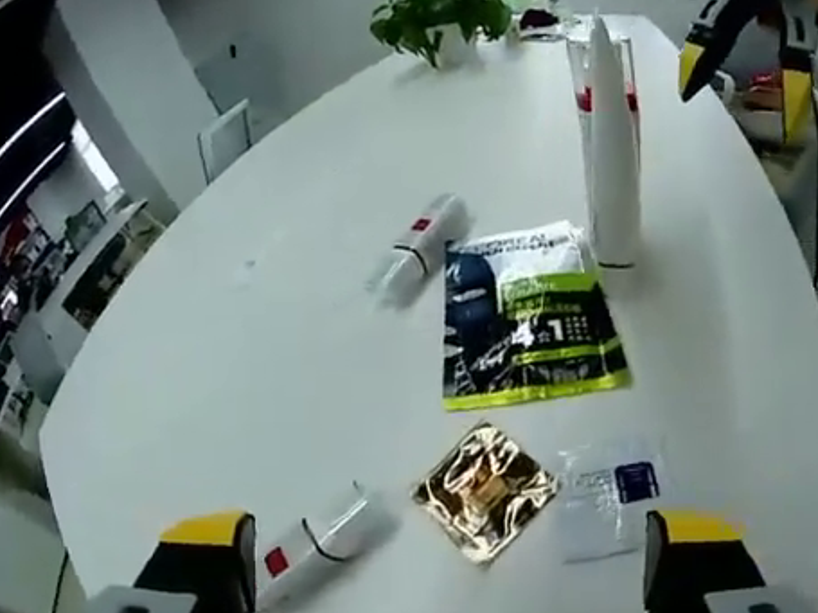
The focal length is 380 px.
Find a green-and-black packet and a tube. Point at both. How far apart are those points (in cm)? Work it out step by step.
Green-and-black packet: pixel (525, 313), depth: about 25.6 cm
Tube: pixel (608, 166), depth: about 16.6 cm
Offset across the image: about 7.5 cm
Depth offset = 25.6 - 16.6 = 9.0 cm
Distance = sqrt(offset across the image^2 + depth offset^2) = sqrt(7.5^2 + 9.0^2) = 11.7 cm
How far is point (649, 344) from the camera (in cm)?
21.8
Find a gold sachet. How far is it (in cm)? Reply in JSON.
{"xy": [484, 489], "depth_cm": 19.8}
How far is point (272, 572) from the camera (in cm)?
16.9
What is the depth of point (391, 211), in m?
0.399
